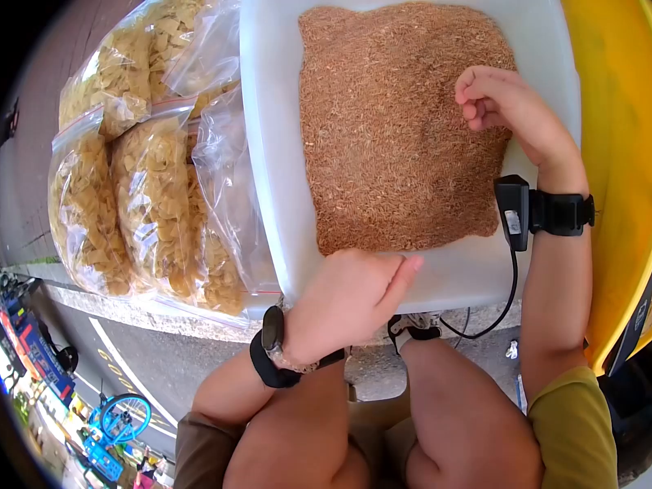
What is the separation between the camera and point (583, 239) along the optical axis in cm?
13.2

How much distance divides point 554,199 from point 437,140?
156 millimetres

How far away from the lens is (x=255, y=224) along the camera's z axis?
0.693 ft

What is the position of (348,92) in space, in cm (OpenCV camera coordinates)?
(2.0, -17.6, 25.1)

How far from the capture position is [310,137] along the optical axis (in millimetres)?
262

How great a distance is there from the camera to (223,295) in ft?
0.794

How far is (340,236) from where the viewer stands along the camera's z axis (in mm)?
306

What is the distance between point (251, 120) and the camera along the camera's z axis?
0.183 metres

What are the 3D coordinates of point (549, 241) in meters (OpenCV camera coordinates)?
(0.196, -0.004, 0.156)

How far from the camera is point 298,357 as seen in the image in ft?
0.637

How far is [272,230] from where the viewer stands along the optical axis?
0.218 metres

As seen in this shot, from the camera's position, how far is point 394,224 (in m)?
0.286

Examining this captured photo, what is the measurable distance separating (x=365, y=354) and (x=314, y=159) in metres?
0.690

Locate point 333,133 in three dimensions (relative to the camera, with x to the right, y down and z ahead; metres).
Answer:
(0.005, -0.125, 0.263)

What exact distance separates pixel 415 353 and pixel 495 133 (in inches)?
12.69
